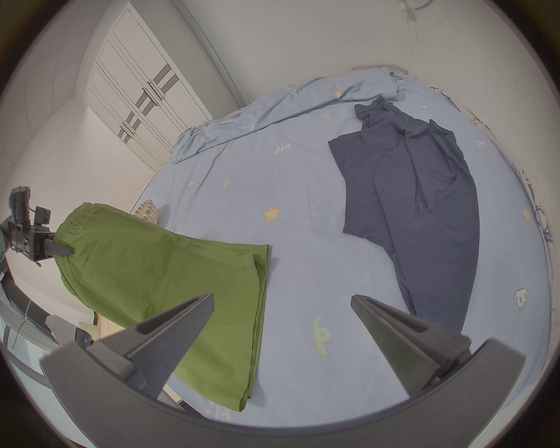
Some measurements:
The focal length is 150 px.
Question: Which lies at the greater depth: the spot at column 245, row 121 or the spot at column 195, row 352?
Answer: The spot at column 245, row 121

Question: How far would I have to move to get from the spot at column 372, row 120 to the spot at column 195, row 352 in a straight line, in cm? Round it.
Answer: 66 centimeters

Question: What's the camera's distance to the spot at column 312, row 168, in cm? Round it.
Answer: 34 centimeters

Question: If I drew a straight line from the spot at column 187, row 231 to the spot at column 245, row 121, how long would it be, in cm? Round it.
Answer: 57 centimeters

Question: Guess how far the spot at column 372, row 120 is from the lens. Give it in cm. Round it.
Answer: 32 centimeters

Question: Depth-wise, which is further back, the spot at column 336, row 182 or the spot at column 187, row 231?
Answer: The spot at column 187, row 231

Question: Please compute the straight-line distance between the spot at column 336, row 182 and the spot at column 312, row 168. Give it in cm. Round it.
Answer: 8 centimeters

